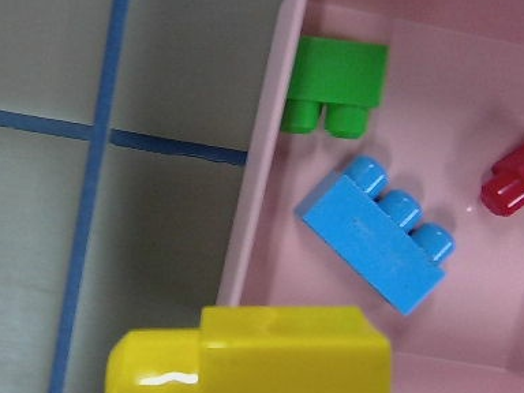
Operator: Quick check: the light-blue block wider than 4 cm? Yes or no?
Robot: yes
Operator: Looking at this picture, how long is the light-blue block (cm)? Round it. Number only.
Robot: 10
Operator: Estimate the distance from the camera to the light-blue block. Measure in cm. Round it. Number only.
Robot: 40
